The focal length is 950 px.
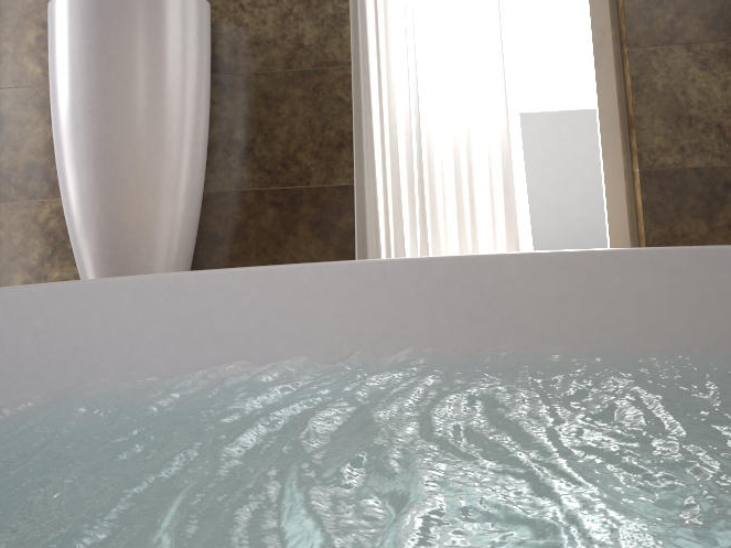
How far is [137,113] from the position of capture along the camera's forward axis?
250 centimetres

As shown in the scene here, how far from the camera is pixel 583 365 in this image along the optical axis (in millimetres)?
1248

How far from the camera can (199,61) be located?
8.55 ft

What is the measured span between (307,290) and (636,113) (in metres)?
1.65

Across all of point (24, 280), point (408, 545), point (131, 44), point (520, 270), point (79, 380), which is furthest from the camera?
point (24, 280)

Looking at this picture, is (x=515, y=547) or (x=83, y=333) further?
(x=83, y=333)

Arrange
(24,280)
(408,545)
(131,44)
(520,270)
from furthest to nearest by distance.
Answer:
(24,280) > (131,44) > (520,270) > (408,545)

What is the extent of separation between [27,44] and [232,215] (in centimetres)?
87

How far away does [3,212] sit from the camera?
300cm

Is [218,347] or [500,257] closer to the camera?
[218,347]

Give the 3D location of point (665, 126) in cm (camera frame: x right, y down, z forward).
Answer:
(87, -42, 274)

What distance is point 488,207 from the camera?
277 centimetres

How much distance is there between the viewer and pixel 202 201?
2.92 meters

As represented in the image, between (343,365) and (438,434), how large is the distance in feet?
1.26

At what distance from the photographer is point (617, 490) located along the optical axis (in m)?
0.74

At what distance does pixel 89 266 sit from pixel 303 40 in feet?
2.97

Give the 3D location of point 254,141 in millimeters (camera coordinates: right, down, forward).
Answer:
(-339, -397, 2885)

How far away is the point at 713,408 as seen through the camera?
3.20 feet

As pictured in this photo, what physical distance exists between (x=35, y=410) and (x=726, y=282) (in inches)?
36.1

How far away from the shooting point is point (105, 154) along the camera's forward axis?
2504 mm

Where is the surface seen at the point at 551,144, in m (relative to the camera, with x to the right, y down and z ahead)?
(1.04, -0.71, 5.30)

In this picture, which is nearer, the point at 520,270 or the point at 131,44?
the point at 520,270

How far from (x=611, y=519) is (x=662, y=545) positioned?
53 millimetres
